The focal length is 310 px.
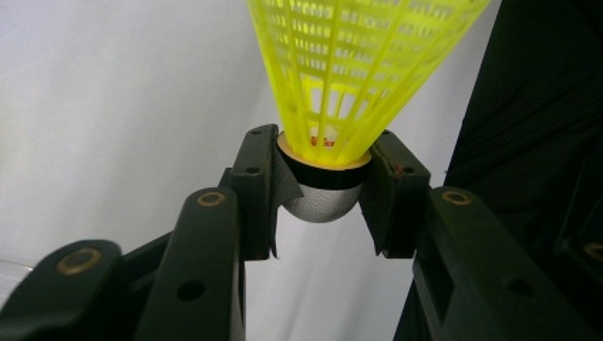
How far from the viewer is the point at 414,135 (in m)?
0.201

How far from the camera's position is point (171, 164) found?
0.177 m

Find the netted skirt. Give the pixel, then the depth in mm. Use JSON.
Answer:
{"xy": [356, 64], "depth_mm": 72}

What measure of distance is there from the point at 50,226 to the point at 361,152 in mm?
175

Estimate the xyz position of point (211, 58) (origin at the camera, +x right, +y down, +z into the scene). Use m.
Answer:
(-0.051, -0.064, 0.178)

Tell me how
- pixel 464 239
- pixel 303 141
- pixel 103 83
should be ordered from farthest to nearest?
1. pixel 103 83
2. pixel 303 141
3. pixel 464 239

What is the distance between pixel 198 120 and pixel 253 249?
0.373ft

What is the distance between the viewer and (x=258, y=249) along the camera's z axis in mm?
88

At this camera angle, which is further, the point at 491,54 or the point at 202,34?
the point at 491,54

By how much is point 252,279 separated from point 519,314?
0.161 metres

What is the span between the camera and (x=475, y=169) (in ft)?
0.907

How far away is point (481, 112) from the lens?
0.272m

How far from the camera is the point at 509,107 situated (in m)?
0.270

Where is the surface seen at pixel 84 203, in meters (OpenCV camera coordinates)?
(-0.120, 0.019, 0.169)

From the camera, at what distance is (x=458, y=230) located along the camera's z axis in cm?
6.5

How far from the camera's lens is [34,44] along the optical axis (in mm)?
162

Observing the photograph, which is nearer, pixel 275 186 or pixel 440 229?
pixel 440 229

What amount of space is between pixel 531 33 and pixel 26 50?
1.176ft
